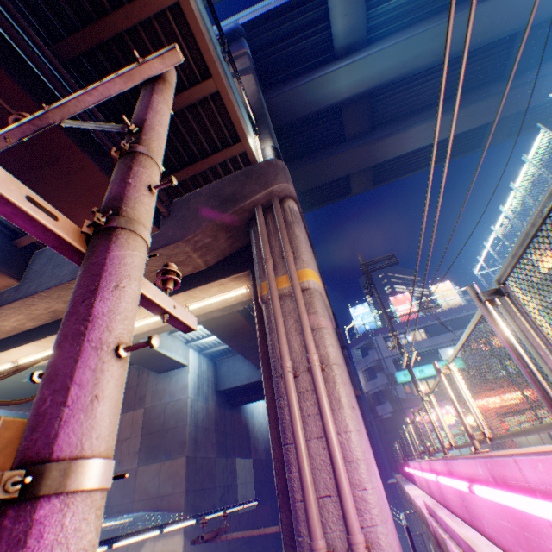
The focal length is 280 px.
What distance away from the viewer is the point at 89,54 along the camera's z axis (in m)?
6.33

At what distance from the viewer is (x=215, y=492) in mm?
15992

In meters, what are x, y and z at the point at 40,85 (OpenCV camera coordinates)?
(-4.90, -3.95, 5.74)

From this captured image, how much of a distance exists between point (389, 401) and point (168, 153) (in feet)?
114

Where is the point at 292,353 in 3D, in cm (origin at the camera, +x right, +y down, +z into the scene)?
(35, 161, 575)

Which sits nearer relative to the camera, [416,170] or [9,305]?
[9,305]

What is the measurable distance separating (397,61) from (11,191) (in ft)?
87.4

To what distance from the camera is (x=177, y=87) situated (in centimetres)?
719

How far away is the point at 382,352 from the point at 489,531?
3473 centimetres

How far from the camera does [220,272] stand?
8.75 meters

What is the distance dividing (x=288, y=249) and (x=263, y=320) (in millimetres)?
2000

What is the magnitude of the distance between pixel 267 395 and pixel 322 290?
2774mm

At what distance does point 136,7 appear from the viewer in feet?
18.6

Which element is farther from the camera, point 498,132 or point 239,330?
point 498,132

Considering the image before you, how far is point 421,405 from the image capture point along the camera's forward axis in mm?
7758

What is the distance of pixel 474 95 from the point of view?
23906 millimetres

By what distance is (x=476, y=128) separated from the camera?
27219 mm

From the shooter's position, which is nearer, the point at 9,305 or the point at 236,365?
the point at 9,305

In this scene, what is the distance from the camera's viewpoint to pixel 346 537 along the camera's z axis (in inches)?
149

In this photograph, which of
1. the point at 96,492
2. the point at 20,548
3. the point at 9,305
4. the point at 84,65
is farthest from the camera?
the point at 9,305

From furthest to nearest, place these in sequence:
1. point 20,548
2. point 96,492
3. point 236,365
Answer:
point 236,365 > point 96,492 > point 20,548

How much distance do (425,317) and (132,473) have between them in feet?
115

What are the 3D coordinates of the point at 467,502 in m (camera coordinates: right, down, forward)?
(2.76, 3.25, 3.96)
